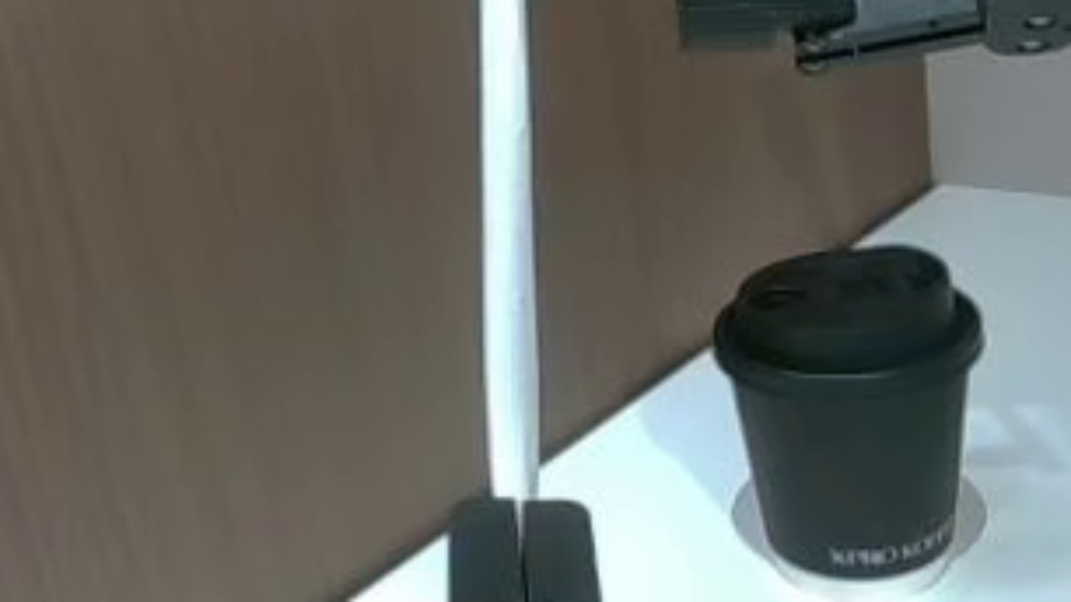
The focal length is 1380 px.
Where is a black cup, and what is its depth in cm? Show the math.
Location: (852, 418)
Edges: (848, 250), (848, 579)
Span in the image = 579 - 250 = 329 px
Actual span ≈ 11.3 cm
Distance = focal length × actual span / span in the image = 1380 × 11.3 / 329 = 47.4 cm
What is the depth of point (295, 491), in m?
0.511
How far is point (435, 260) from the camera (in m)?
0.547
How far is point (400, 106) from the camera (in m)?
0.521
